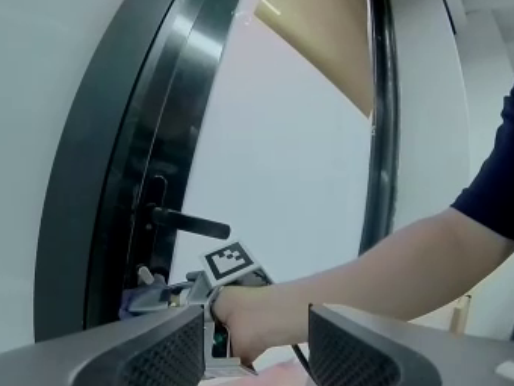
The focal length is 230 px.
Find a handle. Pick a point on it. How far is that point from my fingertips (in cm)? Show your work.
Where the fingertips would meet: pixel (267, 308), depth ≈ 11.0 cm
Handle: pixel (191, 226), depth ≈ 30.4 cm
Forward = object depth - fingertip depth = 30.4 - 11.0 = 19.4 cm
Right of the fingertips ≈ -9.1 cm
Down from the fingertips ≈ -2.3 cm
Total distance = √(forward² + right² + down²) = √(19.4² + (-9.1)² + (-2.3)²) = 21.6 cm
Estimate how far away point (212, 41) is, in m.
0.352
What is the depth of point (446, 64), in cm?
71.6
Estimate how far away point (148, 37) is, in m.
0.256
